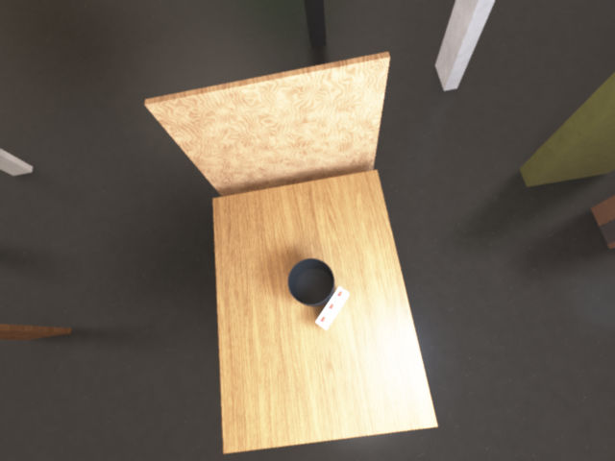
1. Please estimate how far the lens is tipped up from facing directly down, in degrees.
~20 degrees
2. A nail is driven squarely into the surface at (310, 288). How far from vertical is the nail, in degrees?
~0 degrees
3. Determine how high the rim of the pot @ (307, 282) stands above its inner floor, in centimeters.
~11.3cm
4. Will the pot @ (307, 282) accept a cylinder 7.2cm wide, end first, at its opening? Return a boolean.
true
